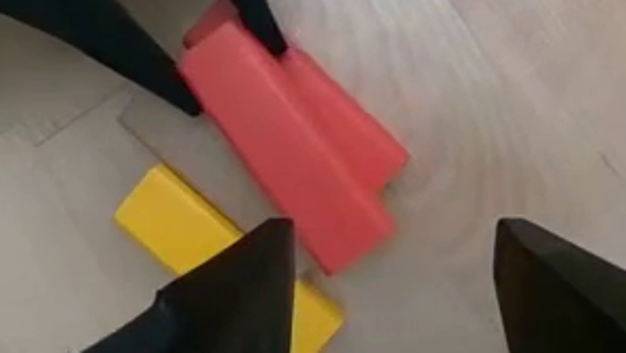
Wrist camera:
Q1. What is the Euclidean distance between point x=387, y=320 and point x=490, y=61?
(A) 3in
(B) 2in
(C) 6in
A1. (A)

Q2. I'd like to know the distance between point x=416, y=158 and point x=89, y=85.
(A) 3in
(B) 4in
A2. (B)

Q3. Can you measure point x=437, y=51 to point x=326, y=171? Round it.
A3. 2in.

